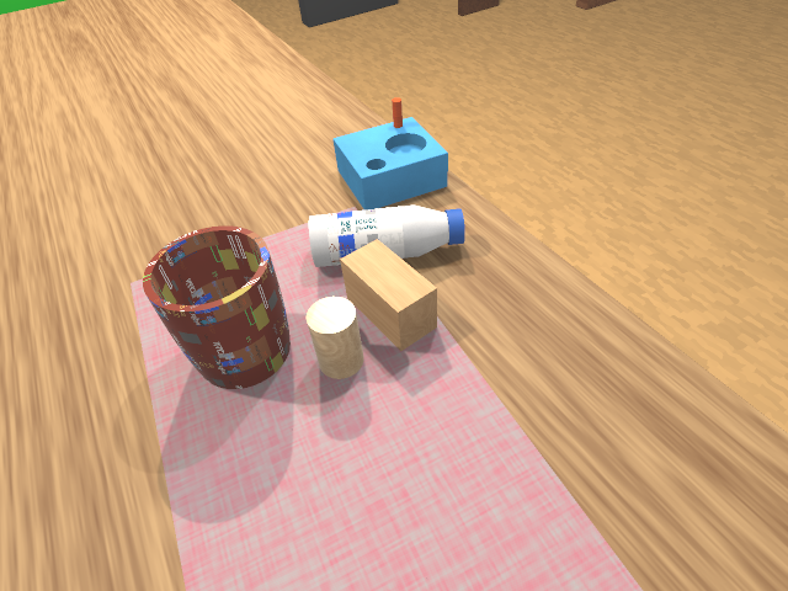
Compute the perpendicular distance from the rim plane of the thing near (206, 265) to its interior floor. 0.084 m.
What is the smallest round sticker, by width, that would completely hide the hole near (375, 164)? 0.019 m.
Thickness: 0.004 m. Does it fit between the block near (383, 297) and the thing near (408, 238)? Yes.
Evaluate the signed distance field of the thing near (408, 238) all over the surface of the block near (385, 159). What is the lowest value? 0.041 m.
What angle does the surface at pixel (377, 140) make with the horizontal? 0 deg.
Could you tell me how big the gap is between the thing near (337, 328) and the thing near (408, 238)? 0.073 m.
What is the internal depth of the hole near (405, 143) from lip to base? 0.013 m.
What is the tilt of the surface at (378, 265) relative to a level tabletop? 0 deg.
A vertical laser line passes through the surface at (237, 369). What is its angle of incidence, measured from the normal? 85 deg.
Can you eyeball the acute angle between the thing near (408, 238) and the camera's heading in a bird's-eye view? 89 deg.
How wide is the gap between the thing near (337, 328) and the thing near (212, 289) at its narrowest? 0.020 m.
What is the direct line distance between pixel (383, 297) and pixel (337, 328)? 0.044 m.
